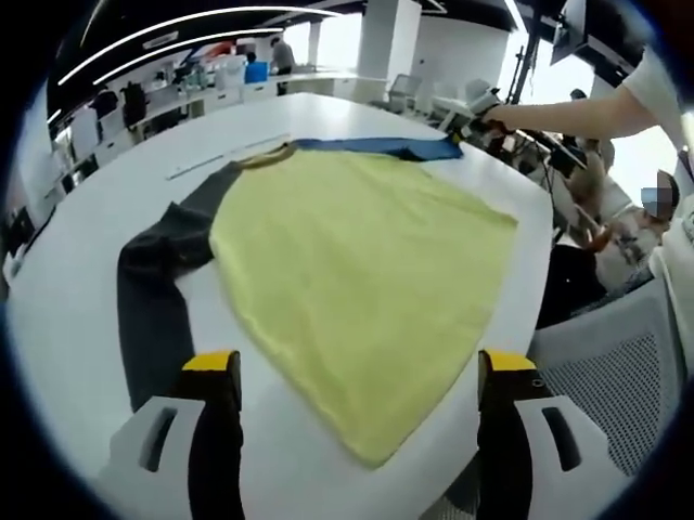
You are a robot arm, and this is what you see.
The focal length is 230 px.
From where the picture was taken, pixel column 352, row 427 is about 0.124 m away.
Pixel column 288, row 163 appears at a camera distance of 0.352 m.
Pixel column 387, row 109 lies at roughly 2.721 m from the camera.
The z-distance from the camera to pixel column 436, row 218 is 0.288 m.
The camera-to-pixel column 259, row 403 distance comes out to 0.127 m.
